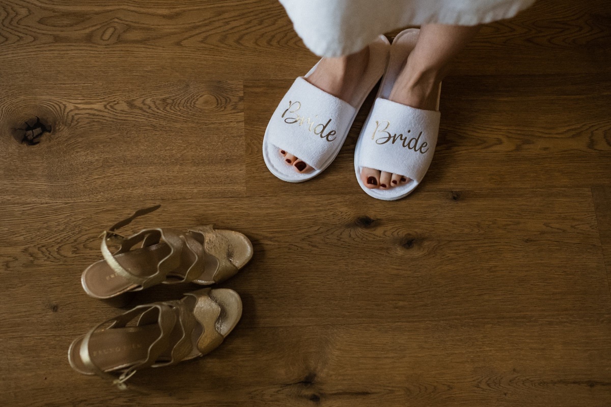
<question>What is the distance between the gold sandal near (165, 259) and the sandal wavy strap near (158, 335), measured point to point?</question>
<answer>12.2 centimetres</answer>
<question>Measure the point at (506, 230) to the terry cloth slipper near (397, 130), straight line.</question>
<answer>23.0 centimetres</answer>
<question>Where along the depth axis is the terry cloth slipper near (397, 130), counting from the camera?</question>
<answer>94.7 centimetres</answer>
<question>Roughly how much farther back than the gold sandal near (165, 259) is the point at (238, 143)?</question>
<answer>16.6 centimetres</answer>
